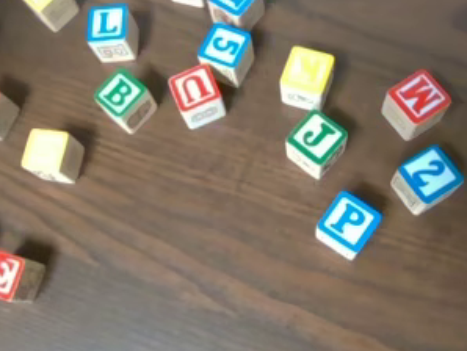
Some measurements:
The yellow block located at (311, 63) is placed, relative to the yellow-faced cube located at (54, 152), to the right in this shot.
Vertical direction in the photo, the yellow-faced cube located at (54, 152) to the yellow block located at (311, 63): up.
